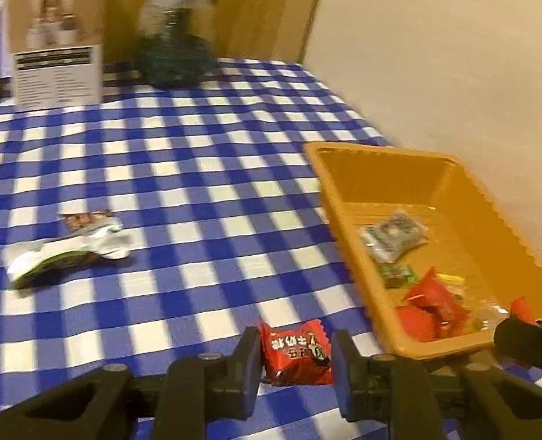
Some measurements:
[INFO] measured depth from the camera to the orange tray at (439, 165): 0.510 metres
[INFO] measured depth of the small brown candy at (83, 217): 0.391 metres
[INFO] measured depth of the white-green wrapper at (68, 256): 0.343 metres
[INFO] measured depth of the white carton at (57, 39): 0.498 metres
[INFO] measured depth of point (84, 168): 0.469 metres
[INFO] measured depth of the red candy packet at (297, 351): 0.138 metres
